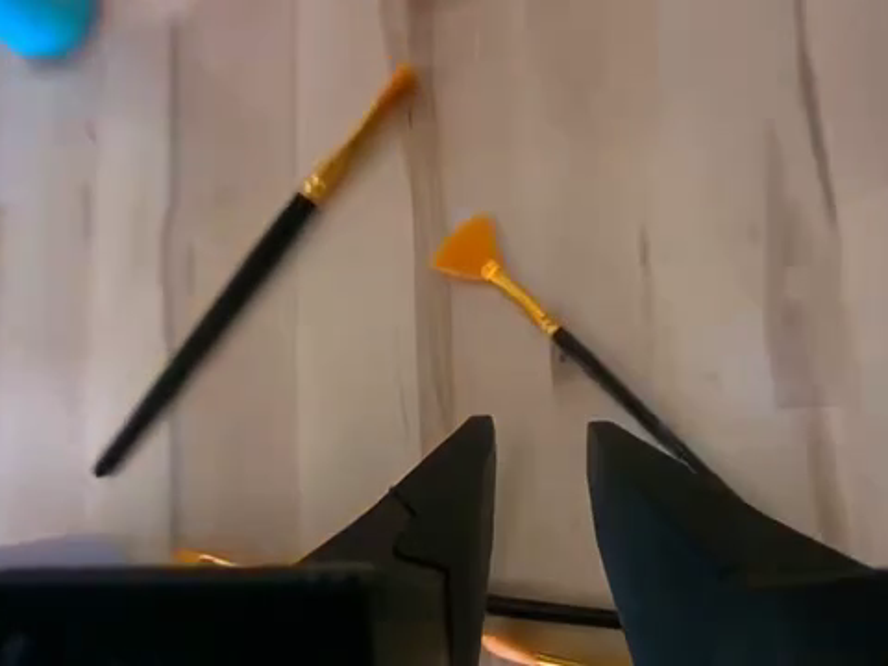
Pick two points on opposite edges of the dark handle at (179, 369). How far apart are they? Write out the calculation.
Physical span ≈ 12.6 cm
Edge pixels: (100, 476), (306, 200)
Apparent span = √((306 − 100)² + (476 − 200)²) = 344 px
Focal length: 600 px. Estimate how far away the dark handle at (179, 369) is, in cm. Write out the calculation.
Distance = focal length × physical span ÷ apparent span = 600 × 12.6 ÷ 344 = 22.0 cm
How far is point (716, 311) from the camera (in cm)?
18.0
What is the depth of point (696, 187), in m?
0.187
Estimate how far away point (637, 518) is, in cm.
7.9
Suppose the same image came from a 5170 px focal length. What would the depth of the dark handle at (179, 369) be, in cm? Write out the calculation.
Distance = focal length × physical span ÷ apparent span = 5170 × 12.6 ÷ 344 = 189.4 cm
